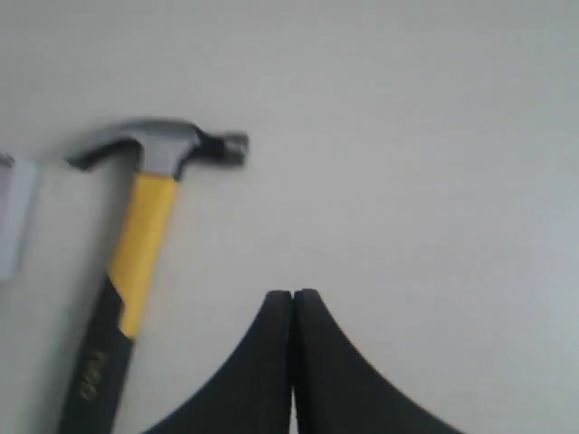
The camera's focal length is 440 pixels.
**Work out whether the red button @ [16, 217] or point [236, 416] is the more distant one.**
The red button @ [16, 217]

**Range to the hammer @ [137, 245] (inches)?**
10.6 inches

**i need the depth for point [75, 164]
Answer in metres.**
0.296 metres

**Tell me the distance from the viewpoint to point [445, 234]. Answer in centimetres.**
28.9 centimetres

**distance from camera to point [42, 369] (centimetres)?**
27.8 centimetres

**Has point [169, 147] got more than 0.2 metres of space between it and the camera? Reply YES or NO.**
YES

